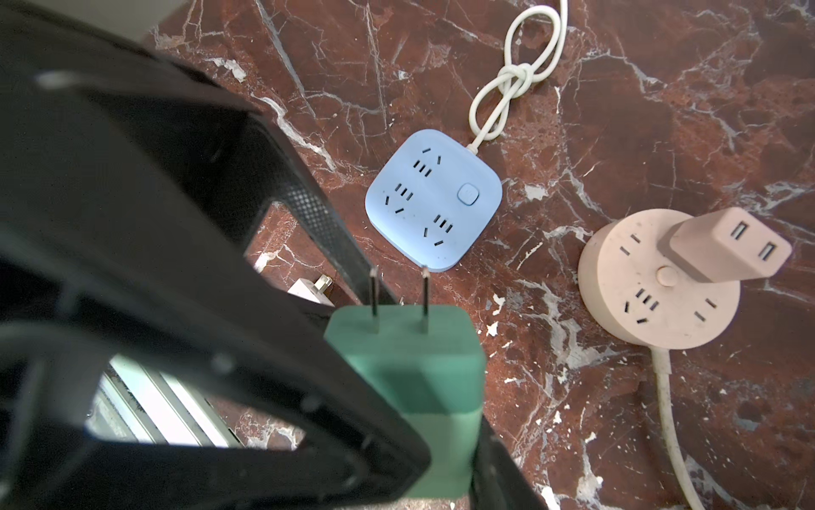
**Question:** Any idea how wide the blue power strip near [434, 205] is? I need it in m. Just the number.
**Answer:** 0.098

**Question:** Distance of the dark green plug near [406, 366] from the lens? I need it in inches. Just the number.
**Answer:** 2.5

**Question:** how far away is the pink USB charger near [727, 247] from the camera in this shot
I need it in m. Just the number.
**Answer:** 0.176

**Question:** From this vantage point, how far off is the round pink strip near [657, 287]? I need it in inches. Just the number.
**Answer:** 8.6

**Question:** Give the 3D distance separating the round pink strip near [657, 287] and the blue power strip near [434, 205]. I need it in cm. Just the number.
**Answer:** 17.9

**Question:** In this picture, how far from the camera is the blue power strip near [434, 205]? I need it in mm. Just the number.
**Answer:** 240

